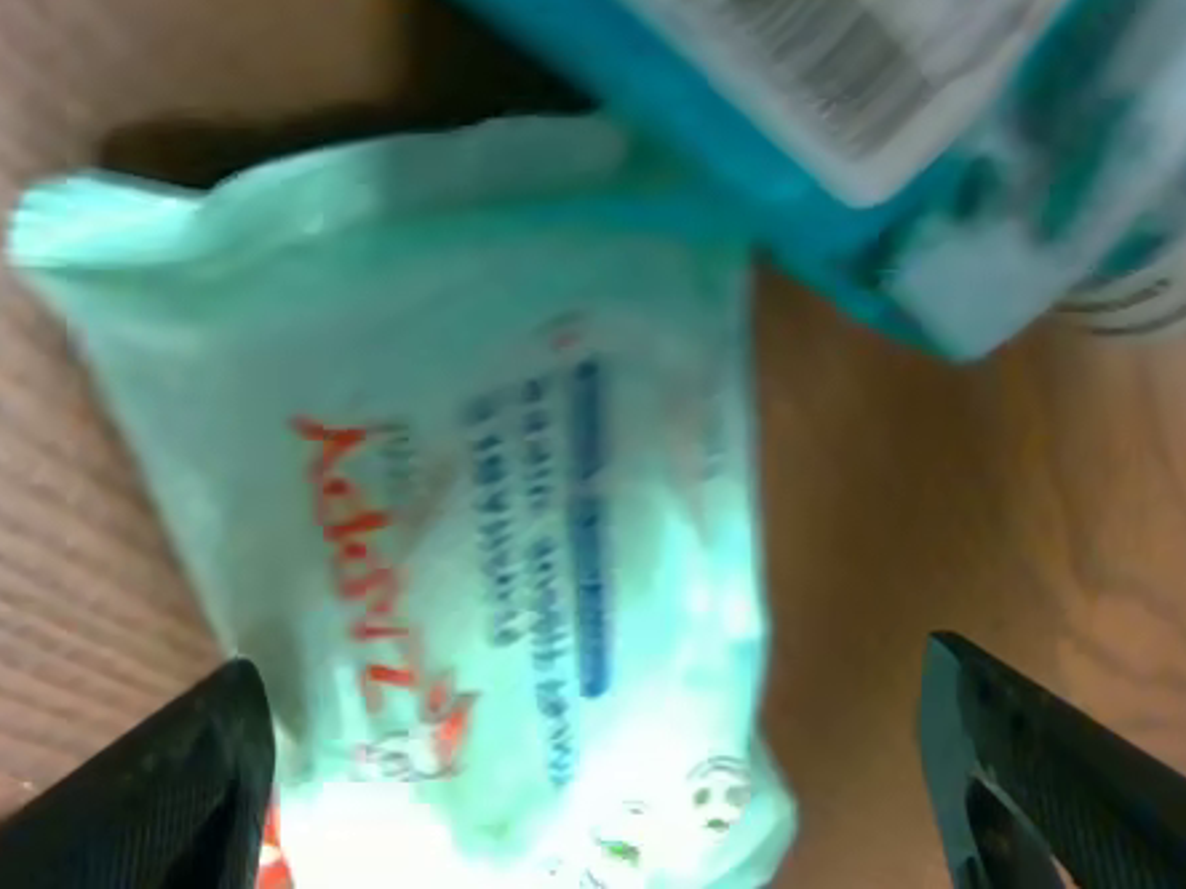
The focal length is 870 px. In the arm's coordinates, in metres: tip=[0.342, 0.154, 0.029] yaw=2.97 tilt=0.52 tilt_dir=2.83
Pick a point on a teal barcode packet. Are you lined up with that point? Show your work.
Teal barcode packet: at (848, 62)
Going straight down, the gripper lands at: (525, 658)
Offset right in the picture ~ 0.030 m
Offset up in the picture ~ 0.066 m
Picture right, in the arm's axes = (cos(yaw), sin(yaw)) = (cos(2.97), sin(2.97)) = (-0.985, 0.171)
Picture up, in the arm's axes = (-sin(yaw), cos(yaw)) = (-0.171, -0.985)
Move = offset right * picture right + offset up * picture up = 0.030 * (-0.985, 0.171) + 0.066 * (-0.171, -0.985) = (-0.041, -0.060) m
Goal = tip + move = (0.342, 0.154) + (-0.041, -0.060) = (0.301, 0.094) m
Length of the move = sqrt((-0.041)**2 + (-0.060)**2) = 0.073 m
Lined up (within 0.02 m)? 0.073 >= 0.02, so no
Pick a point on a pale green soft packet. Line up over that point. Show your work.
Pale green soft packet: at (447, 463)
Going straight down, the gripper lands at: (525, 658)
Offset right in the picture ~ -0.007 m
Offset up in the picture ~ 0.029 m
Picture right, in the arm's axes = (cos(yaw), sin(yaw)) = (cos(2.97), sin(2.97)) = (-0.985, 0.171)
Picture up, in the arm's axes = (-sin(yaw), cos(yaw)) = (-0.171, -0.985)
Move = offset right * picture right + offset up * picture up = -0.007 * (-0.985, 0.171) + 0.029 * (-0.171, -0.985) = (0.002, -0.030) m
Goal = tip + move = (0.342, 0.154) + (0.002, -0.030) = (0.344, 0.124) m
Length of the move = sqrt(0.002**2 + (-0.030)**2) = 0.030 m
Lined up already (within 0.02 m)? 0.030 >= 0.02, so no
